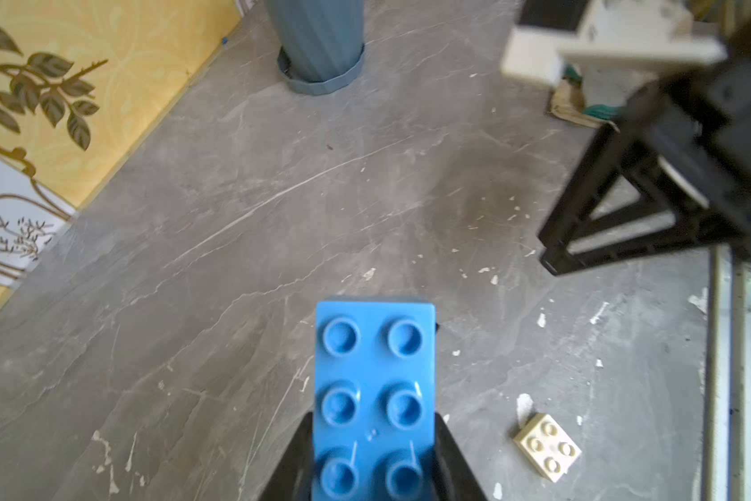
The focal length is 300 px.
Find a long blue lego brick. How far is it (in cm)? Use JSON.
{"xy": [374, 384], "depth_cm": 7.7}
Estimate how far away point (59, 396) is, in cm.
31.0
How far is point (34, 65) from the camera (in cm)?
35.5
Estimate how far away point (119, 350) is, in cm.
32.3
